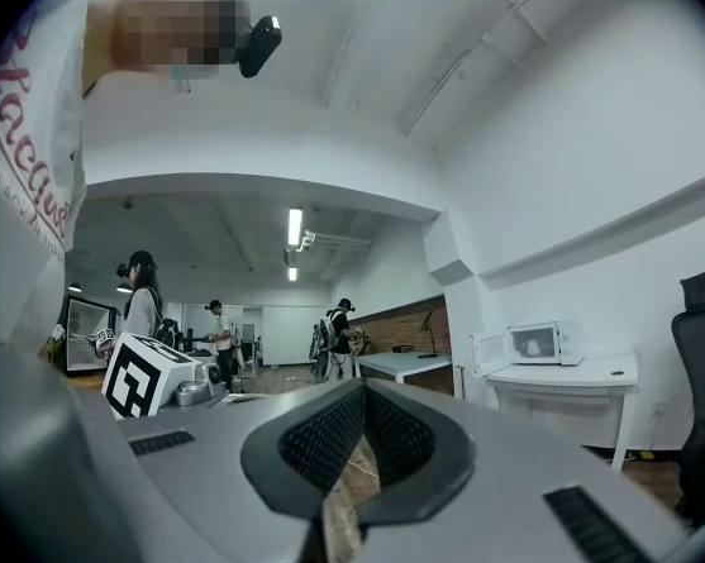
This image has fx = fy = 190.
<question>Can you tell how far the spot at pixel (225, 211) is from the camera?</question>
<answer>Looks like 350cm.</answer>
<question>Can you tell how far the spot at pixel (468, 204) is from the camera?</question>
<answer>Looks like 158cm.</answer>
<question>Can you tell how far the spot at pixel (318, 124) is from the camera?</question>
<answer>Looks like 156cm.</answer>
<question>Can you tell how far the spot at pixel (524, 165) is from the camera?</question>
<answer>Looks like 101cm.</answer>
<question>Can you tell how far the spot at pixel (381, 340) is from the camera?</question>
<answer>Looks like 359cm.</answer>
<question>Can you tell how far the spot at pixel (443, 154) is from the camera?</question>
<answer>Looks like 188cm.</answer>
